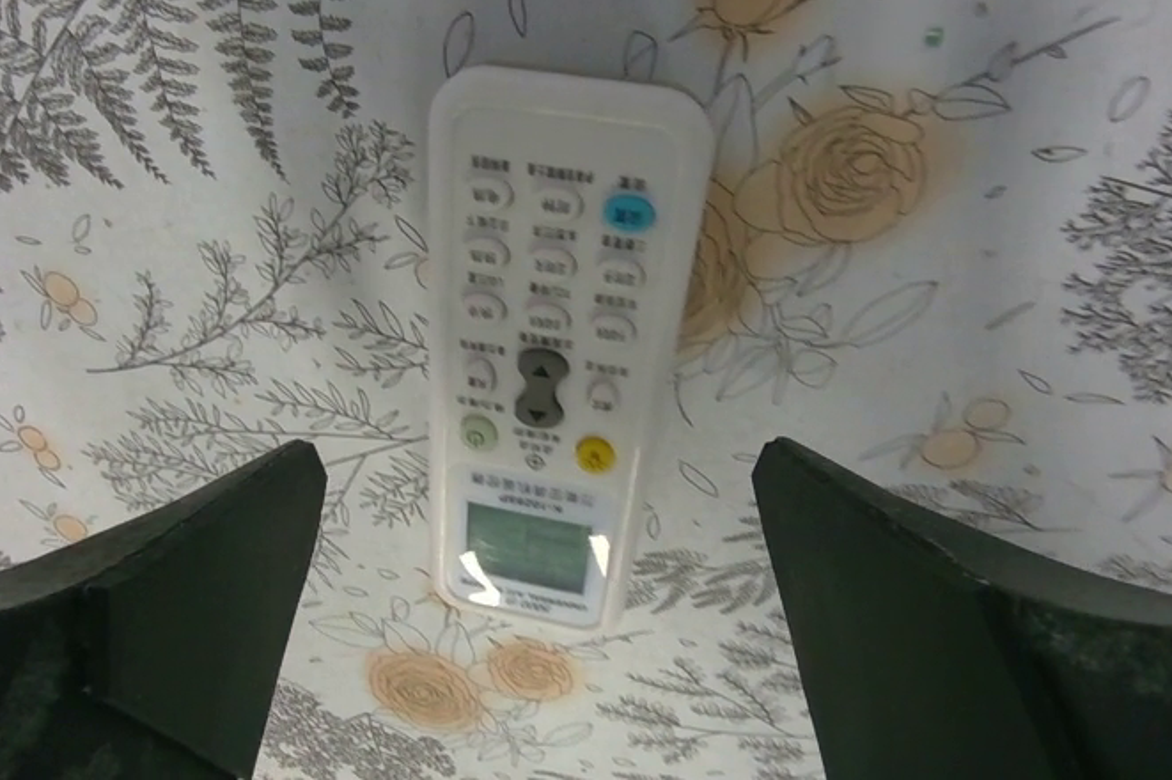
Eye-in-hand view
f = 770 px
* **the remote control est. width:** 2 inches.
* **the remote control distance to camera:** 5 inches.
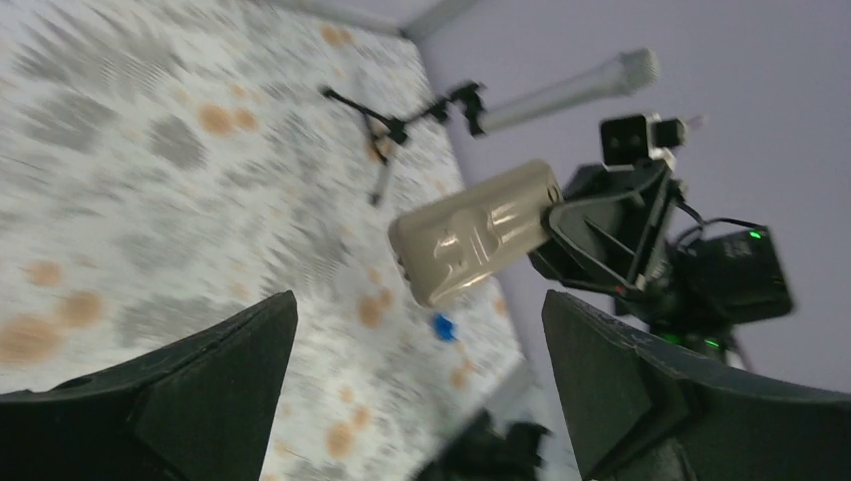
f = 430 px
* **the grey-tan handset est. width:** 2 inches.
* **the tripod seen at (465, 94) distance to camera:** 23 inches.
